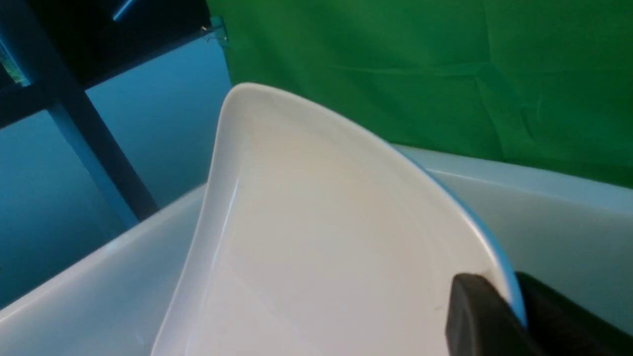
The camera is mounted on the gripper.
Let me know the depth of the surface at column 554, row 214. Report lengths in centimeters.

27.8 cm

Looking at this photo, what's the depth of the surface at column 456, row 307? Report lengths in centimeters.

9.8 cm

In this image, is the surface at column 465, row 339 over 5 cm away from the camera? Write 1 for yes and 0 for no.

1

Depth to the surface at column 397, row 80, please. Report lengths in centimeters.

36.3 cm

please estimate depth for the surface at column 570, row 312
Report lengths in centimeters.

8.7 cm

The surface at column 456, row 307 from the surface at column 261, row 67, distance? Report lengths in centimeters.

41.8 cm

